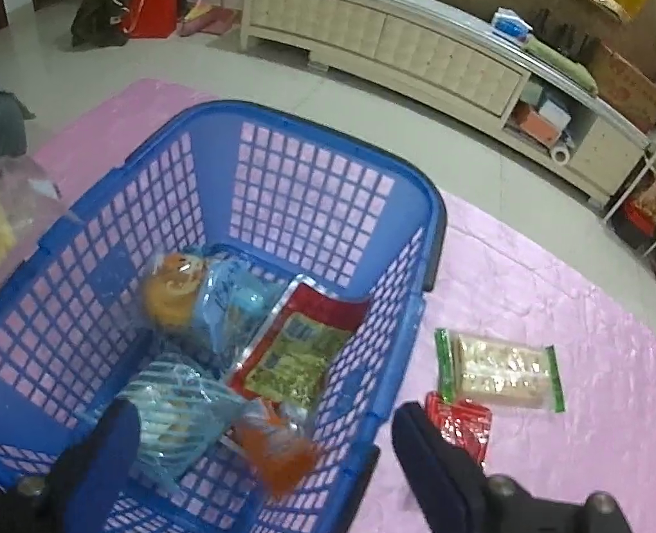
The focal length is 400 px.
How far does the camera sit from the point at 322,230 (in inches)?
11.32

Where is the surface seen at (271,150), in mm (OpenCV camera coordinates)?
(-36, -79, 255)

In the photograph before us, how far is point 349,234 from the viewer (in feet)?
0.920

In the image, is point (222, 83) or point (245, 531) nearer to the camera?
point (245, 531)

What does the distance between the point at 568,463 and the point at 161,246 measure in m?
0.386

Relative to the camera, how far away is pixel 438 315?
0.332 metres

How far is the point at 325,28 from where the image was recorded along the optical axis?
1.313 metres

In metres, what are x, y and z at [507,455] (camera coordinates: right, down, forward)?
(0.151, 0.146, 0.269)

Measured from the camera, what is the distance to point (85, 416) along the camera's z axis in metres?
0.202

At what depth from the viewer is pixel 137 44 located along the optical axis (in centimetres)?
141.2

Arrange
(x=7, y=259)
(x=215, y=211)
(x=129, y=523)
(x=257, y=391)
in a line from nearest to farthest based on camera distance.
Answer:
(x=7, y=259)
(x=129, y=523)
(x=257, y=391)
(x=215, y=211)

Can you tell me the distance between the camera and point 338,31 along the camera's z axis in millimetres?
1307

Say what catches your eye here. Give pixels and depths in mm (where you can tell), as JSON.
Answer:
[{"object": "green-edged wafer pack", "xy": [501, 369], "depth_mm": 300}, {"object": "red packet", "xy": [463, 427], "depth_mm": 269}, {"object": "blue mesh basket", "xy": [431, 198]}, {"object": "orange snack packet", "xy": [273, 446], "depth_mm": 187}]

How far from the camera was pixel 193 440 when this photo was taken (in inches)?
7.98

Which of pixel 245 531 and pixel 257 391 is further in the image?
pixel 257 391

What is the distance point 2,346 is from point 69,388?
0.069m

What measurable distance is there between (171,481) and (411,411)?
0.170 metres

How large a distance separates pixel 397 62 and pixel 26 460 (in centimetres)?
153.8
